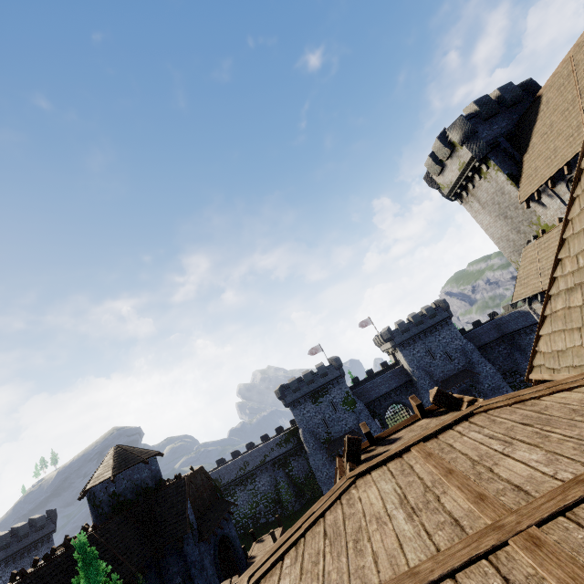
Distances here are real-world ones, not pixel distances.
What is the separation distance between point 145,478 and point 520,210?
37.0 metres

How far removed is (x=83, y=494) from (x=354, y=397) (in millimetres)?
35461

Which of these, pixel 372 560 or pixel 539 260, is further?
pixel 539 260

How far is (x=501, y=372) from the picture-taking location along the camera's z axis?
46.1 m

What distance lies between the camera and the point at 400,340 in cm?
4691

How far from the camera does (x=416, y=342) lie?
153 feet

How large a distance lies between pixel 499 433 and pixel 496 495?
1.42 m

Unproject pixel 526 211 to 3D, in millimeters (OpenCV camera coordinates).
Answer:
(17678, -6076, 21969)

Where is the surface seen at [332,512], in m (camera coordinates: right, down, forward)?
(0.60, 3.27, 4.33)

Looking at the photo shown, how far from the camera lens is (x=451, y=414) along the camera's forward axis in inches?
220

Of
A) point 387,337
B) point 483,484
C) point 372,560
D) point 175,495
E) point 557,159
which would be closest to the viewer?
point 372,560

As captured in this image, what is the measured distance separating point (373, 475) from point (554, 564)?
3195 millimetres

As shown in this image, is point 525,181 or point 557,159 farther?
point 525,181

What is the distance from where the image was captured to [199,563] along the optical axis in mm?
20469

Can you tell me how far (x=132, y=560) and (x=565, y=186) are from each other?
36.7 m

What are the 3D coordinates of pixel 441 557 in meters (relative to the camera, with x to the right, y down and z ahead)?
(1.24, 2.20, 2.42)

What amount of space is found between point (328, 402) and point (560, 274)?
44.9 m

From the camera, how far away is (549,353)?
526 cm

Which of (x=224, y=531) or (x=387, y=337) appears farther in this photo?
(x=387, y=337)

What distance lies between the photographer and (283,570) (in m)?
3.53

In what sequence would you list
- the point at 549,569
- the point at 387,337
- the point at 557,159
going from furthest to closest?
the point at 387,337
the point at 557,159
the point at 549,569

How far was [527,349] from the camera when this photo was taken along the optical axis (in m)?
44.4

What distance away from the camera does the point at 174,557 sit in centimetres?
2095
